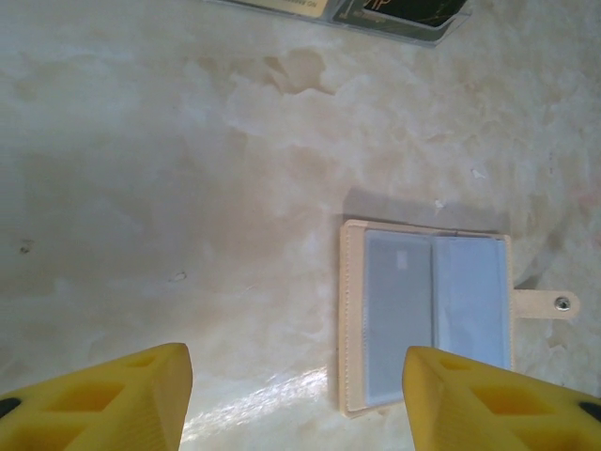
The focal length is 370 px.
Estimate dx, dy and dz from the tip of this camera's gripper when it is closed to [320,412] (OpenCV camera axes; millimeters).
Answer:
(13, 61, 97)

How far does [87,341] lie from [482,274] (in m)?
0.24

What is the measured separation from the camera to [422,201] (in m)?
0.24

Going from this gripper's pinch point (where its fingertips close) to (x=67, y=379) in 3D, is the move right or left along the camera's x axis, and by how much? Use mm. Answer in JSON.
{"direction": "left", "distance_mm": 45}

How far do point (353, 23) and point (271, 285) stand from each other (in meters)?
0.16

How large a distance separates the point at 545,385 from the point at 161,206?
145 millimetres

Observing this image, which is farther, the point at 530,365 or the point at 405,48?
the point at 530,365

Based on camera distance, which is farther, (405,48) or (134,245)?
(405,48)

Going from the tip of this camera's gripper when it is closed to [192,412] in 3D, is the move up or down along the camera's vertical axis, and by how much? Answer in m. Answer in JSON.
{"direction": "down", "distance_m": 0.045}

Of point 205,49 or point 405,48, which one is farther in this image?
point 405,48

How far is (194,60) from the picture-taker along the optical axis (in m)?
0.17

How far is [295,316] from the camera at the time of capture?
18.8 centimetres

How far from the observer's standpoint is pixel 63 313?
139mm

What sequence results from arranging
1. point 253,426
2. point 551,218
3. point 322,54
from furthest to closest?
1. point 551,218
2. point 322,54
3. point 253,426

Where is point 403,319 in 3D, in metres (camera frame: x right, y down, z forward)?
(0.064, 0.053, 0.215)

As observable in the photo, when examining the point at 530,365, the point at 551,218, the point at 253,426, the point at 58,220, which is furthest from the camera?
the point at 551,218

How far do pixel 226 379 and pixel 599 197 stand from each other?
1.384 feet

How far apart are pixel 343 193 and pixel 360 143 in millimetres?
34

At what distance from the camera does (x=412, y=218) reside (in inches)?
9.41

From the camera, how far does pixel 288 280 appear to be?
0.19 m

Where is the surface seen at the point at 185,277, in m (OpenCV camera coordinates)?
(-0.048, 0.022, 0.163)

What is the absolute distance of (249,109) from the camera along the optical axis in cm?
18.7

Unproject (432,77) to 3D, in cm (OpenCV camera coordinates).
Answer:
(9.9, -10.8, 26.2)

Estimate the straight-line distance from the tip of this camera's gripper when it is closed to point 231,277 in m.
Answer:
0.09

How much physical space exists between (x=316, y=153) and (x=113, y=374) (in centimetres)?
15.7

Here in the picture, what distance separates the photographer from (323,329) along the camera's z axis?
7.72 inches

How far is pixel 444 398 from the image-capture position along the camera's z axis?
0.232 feet
